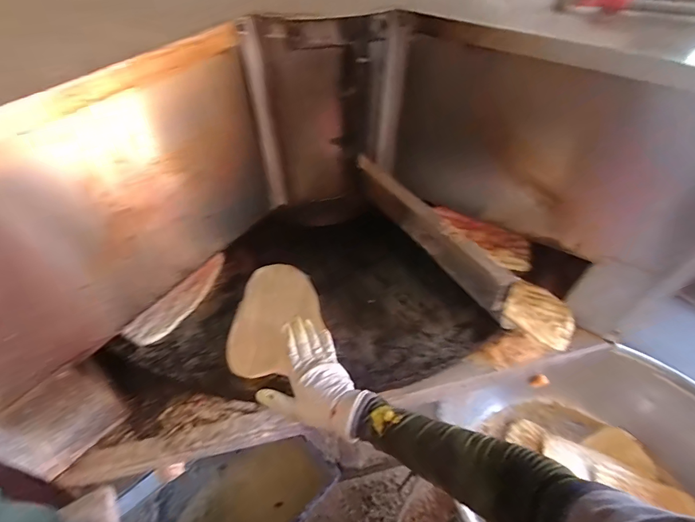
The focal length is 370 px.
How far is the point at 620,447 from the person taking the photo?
89.9 centimetres

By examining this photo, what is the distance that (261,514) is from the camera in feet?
2.664

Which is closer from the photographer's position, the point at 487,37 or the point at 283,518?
the point at 487,37

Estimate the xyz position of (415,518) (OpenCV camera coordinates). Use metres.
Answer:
(0.189, 0.716, 1.041)

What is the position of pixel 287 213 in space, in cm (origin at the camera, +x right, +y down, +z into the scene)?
(-11.8, -9.3, 73.6)

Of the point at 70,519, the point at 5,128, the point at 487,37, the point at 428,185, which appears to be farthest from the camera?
the point at 428,185

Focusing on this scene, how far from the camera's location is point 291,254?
746 millimetres

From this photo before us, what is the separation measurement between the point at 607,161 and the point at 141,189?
0.789 meters

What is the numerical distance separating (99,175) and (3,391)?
0.265 metres

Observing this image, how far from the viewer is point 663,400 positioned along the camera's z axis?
912 millimetres

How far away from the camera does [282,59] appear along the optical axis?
0.538m

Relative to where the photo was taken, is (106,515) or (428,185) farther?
(428,185)

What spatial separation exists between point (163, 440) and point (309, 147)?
529 mm

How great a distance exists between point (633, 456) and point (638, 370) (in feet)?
0.654

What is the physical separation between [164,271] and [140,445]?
0.271 m

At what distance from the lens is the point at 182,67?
443 millimetres

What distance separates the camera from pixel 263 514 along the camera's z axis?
2.664 feet

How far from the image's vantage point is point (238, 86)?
20.59 inches

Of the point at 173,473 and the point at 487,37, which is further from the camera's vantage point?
the point at 173,473

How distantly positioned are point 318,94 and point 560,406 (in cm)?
100.0

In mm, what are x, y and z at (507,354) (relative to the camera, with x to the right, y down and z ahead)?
(294, 172, 686)

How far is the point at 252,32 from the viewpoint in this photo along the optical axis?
1.634ft

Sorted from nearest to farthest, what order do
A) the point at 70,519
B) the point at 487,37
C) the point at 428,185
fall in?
the point at 487,37 → the point at 70,519 → the point at 428,185
